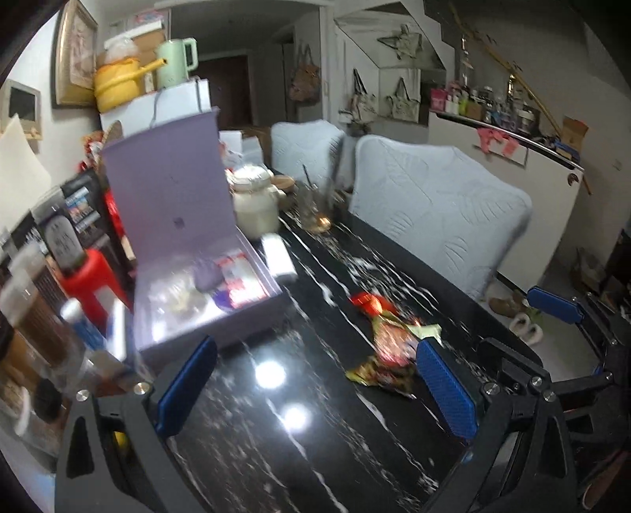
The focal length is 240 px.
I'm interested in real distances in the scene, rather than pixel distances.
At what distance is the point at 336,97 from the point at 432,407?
2.139 metres

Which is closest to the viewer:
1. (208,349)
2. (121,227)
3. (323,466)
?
(208,349)

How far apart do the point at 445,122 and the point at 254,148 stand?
1.334 metres

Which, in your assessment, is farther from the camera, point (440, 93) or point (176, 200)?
point (440, 93)

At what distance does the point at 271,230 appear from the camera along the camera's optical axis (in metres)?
0.507

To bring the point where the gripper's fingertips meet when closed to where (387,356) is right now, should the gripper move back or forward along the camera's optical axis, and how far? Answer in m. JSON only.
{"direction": "forward", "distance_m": 0.116}

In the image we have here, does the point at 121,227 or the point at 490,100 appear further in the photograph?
the point at 490,100

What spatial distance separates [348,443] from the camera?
0.210 metres

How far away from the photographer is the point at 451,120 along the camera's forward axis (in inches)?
48.93

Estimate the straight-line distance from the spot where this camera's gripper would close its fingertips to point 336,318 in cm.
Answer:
22.6

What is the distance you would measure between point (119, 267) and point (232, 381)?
320 millimetres

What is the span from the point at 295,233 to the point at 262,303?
0.256m

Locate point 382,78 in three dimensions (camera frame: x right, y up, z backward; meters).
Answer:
(0.657, 1.824, -1.747)

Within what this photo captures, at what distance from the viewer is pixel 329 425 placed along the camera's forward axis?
0.750 ft

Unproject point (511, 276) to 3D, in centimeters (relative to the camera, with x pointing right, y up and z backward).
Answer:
(137.1, -6.0, -127.2)

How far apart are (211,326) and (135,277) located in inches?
10.60

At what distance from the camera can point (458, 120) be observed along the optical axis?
1204mm

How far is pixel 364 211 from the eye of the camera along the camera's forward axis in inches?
23.76

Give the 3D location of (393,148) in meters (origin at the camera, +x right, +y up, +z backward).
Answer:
(0.191, 0.286, -0.514)

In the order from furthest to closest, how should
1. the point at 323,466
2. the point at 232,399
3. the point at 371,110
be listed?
the point at 371,110, the point at 232,399, the point at 323,466

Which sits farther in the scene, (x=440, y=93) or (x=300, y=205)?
(x=440, y=93)

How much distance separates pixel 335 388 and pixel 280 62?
11.291ft

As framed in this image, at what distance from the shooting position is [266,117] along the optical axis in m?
3.023

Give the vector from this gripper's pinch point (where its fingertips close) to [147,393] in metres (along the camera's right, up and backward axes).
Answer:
(-0.056, -0.008, 0.072)

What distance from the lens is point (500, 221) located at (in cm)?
33.1

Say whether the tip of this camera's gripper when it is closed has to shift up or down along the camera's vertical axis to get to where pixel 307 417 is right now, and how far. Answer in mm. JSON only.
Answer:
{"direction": "down", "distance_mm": 135}

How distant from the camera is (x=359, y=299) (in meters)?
0.341
